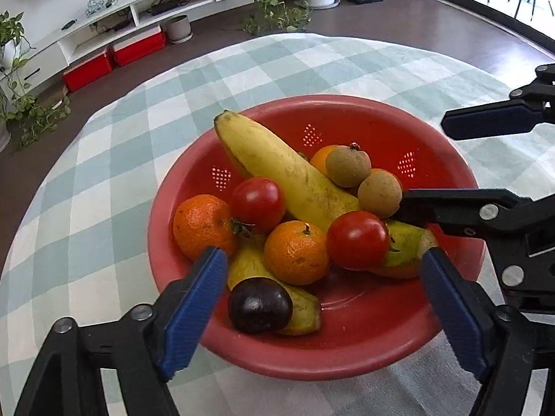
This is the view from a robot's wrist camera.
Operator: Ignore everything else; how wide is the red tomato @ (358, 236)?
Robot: I'd say 0.034 m.
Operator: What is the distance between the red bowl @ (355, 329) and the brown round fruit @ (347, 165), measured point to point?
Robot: Just about 0.100 m.
